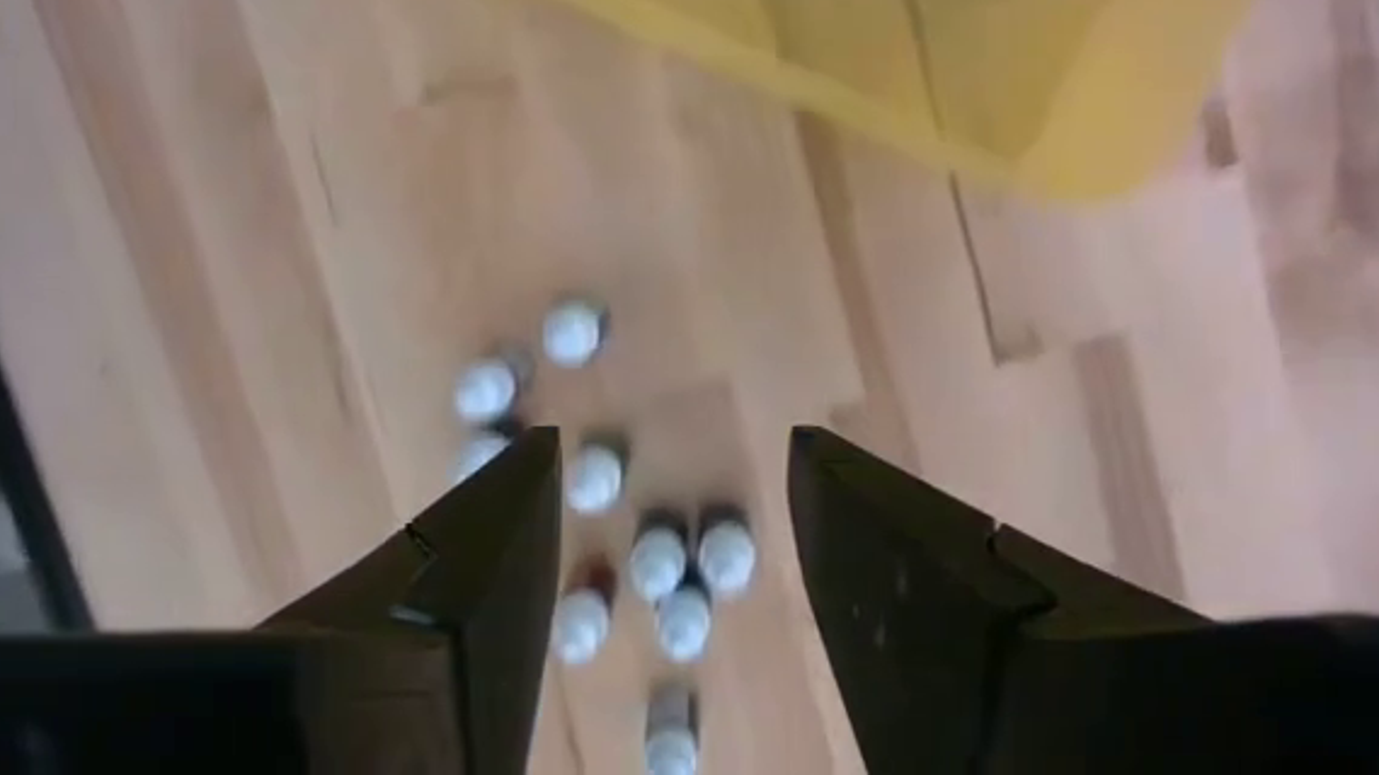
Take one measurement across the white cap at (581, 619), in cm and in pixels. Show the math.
Real size ≈ 2.3 cm
Opposite edges: (581, 589), (581, 662)
Size in pixels = 662 − 589 = 73 px
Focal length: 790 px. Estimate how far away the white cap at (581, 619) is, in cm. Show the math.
Distance from the camera = focal length × real size ÷ size in pixels = 790 × 2.3 ÷ 73 = 24.9 cm
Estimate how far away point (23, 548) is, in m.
0.318
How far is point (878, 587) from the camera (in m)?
0.084
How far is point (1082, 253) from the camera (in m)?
0.259
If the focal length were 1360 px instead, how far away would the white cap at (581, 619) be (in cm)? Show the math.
Distance from the camera = focal length × real size ÷ size in pixels = 1360 × 2.3 ÷ 73 = 42.8 cm
